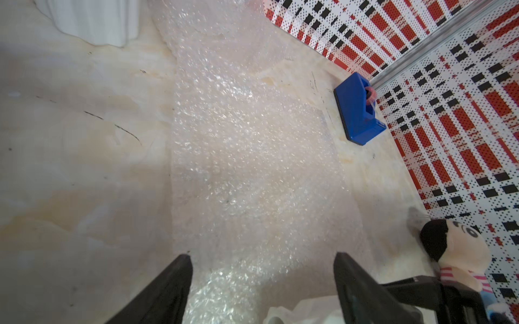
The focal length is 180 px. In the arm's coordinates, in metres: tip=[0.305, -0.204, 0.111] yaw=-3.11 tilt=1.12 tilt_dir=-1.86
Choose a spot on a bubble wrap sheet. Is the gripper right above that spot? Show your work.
Bubble wrap sheet: pixel (265, 214)
Going straight down, the gripper lands at: (203, 269)
Gap right in the image ≈ 0.065 m
Gap up in the image ≈ 0.056 m
Image right, in the arm's axes = (cos(yaw), sin(yaw)) = (cos(-3.11), sin(-3.11)) = (-1.000, -0.032)
Image up, in the arm's axes = (-sin(yaw), cos(yaw)) = (0.032, -1.000)
Move = gap right × image right + gap up × image up = 0.065 × (-1.000, -0.032) + 0.056 × (0.032, -1.000) = (-0.063, -0.058) m
New position = tip + move = (0.305, -0.204) + (-0.063, -0.058) = (0.242, -0.262) m
Distance to move = √((-0.063)² + (-0.058)²) = 0.086 m
Lined up (within 0.02 m)? 0.086 ≥ 0.02, so no
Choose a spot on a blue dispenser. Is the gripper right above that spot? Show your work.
Blue dispenser: pixel (363, 126)
Going straight down, the gripper lands at: (203, 269)
Gap right in the image ≈ 0.292 m
Gap up in the image ≈ 0.261 m
Image right, in the arm's axes = (cos(yaw), sin(yaw)) = (cos(-3.11), sin(-3.11)) = (-1.000, -0.032)
Image up, in the arm's axes = (-sin(yaw), cos(yaw)) = (0.032, -1.000)
Move = gap right × image right + gap up × image up = 0.292 × (-1.000, -0.032) + 0.261 × (0.032, -1.000) = (-0.284, -0.270) m
New position = tip + move = (0.305, -0.204) + (-0.284, -0.270) = (0.021, -0.474) m
Distance to move = √((-0.284)² + (-0.270)²) = 0.392 m
Lined up (within 0.02 m)? 0.392 ≥ 0.02, so no
